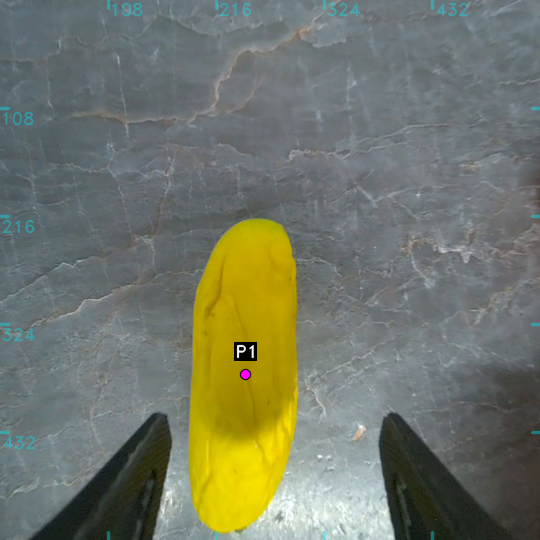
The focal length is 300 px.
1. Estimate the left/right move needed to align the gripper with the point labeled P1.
0.9 cm to the left
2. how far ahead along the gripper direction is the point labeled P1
2.4 cm
